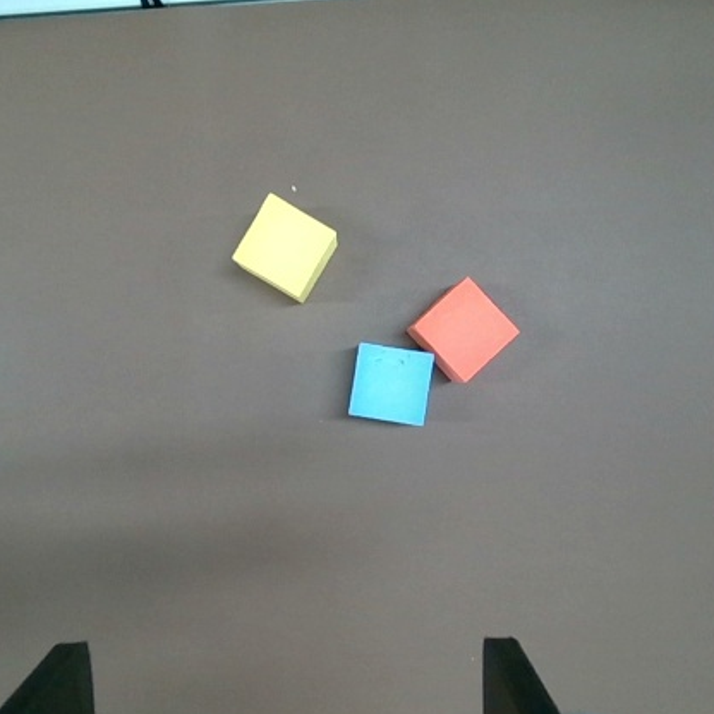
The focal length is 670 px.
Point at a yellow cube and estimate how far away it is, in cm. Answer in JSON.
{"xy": [287, 248], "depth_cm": 52.3}
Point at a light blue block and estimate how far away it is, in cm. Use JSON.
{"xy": [390, 390], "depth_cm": 53.2}
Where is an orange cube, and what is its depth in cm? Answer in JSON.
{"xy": [467, 330], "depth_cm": 52.6}
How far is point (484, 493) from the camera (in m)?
0.59
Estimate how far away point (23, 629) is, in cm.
60.9
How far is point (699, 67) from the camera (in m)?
0.57
